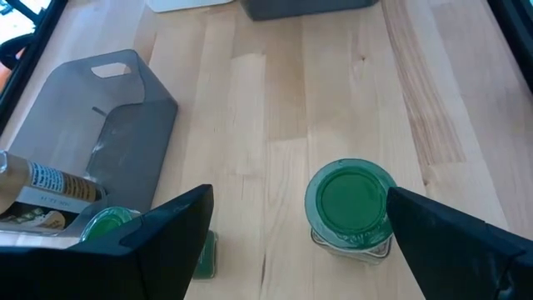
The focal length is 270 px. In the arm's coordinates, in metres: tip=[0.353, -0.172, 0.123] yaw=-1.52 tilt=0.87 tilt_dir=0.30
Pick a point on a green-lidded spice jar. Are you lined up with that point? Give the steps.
Green-lidded spice jar: at (351, 183)
Where the gripper would land if lowered straight down: (305, 216)
Gap right in the picture ≈ 0.024 m
Gap up in the picture ≈ 0.014 m
Picture right, in the arm's axes = (cos(yaw), sin(yaw)) = (cos(-1.52), sin(-1.52)) = (0.051, -0.999)
Picture up, in the arm's axes = (-sin(yaw), cos(yaw)) = (0.999, 0.051)
Move = gap right · picture right + gap up · picture up = 0.024 · (0.051, -0.999) + 0.014 · (0.999, 0.051) = (0.015, -0.023) m
Goal = tip + move = (0.353, -0.172) + (0.015, -0.023) = (0.368, -0.195) m
Distance to move = √(0.015² + (-0.023)²) = 0.027 m
Lined up (within 0.02 m)? 0.027 ≥ 0.02, so no
